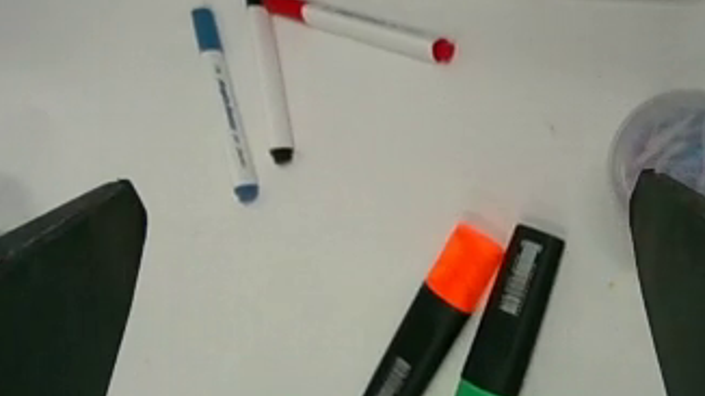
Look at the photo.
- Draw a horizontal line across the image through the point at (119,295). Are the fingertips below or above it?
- In the image, the fingertips are above the point at (119,295).
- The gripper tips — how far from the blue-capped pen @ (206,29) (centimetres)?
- It measures 37.6 cm.
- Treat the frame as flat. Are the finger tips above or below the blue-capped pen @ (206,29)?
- In the frame, the finger tips are below the blue-capped pen @ (206,29).
